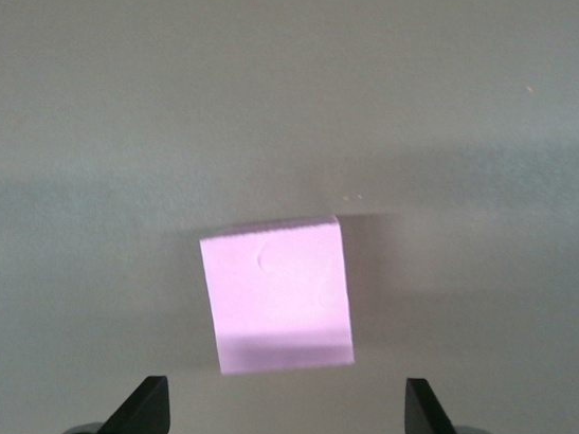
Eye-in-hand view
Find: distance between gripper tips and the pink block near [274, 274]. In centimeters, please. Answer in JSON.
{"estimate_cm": 5.2}

